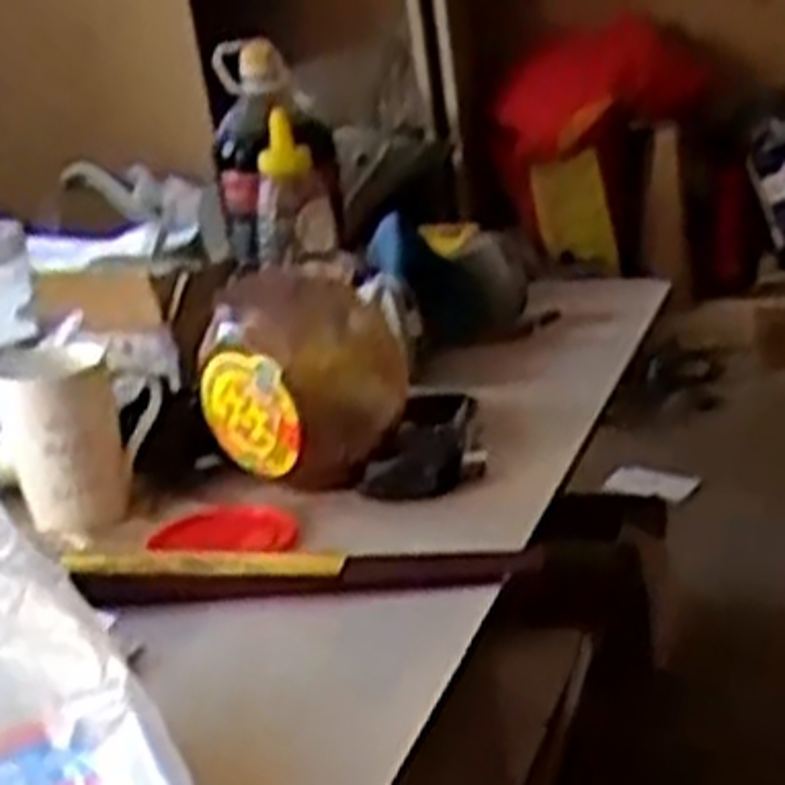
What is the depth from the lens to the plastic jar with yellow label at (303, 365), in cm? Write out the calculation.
Edge pixels: (303, 267), (304, 489)
Real size across the line of sight ≈ 16.5 cm
Size in pixels = √((304 - 303)² + (489 - 267)²) = 222 px
Focal length ≈ 1450 px
Distance from the camera = focal length · real size / size in pixels = 1450 · 16.5 / 222 = 107.8 cm
